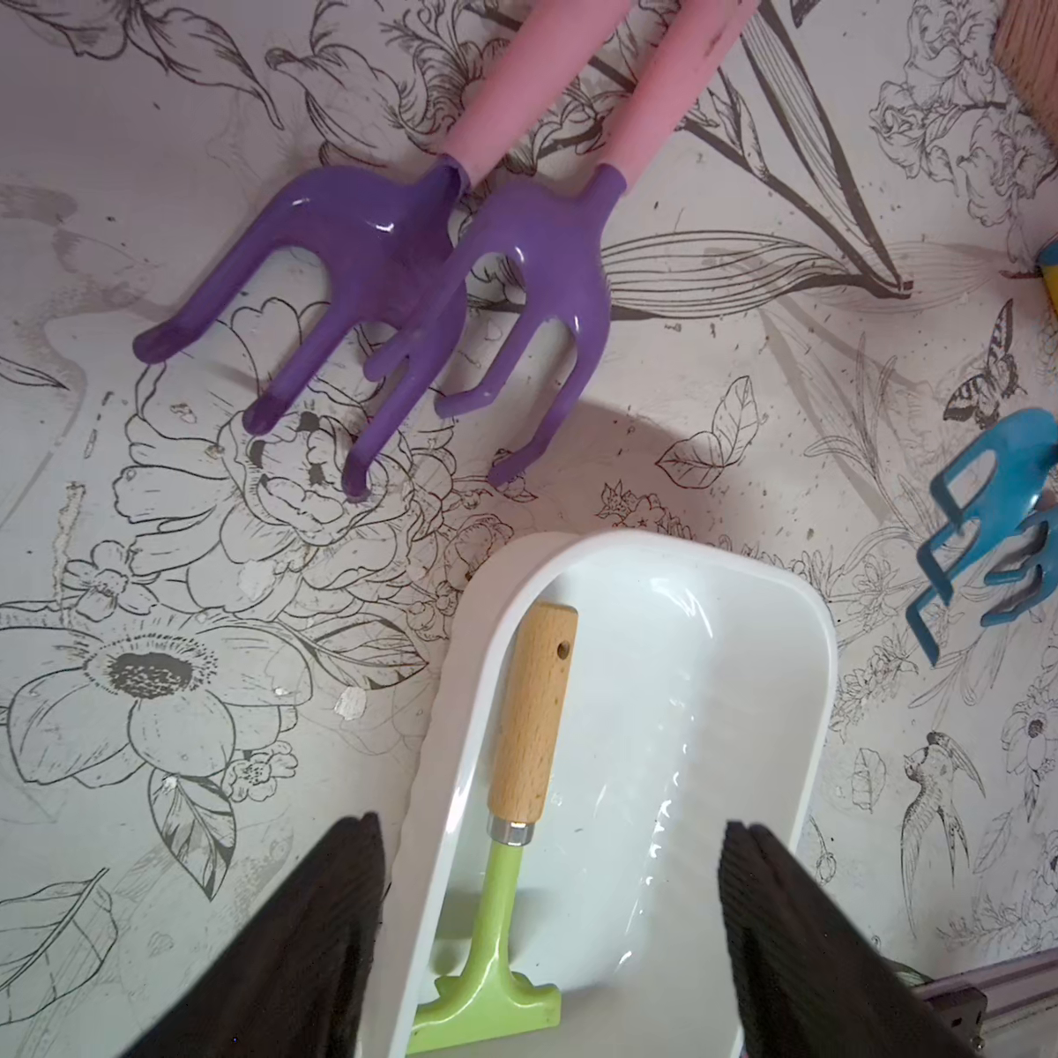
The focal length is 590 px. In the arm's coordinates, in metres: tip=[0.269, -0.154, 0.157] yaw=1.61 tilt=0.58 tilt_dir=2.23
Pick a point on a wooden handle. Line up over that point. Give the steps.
Wooden handle: at (516, 778)
Spot straight below the gripper: (371, 610)
Error right in the image ≈ 0.045 m
Error up in the image ≈ -0.062 m
Image right, in the arm's axes = (cos(yaw), sin(yaw)) = (cos(1.61), sin(1.61)) = (-0.039, 0.999)
Image up, in the arm's axes = (-sin(yaw), cos(yaw)) = (-0.999, -0.039)
Move = error right × image right + error up × image up = 0.045 × (-0.039, 0.999) + (-0.062) × (-0.999, -0.039) = (0.060, 0.047) m
New position = tip + move = (0.269, -0.154) + (0.060, 0.047) = (0.329, -0.107) m
Distance to move = √(0.060² + 0.047²) = 0.076 m
Lined up before the move (within 0.02 m)? 0.076 ≥ 0.02, so no
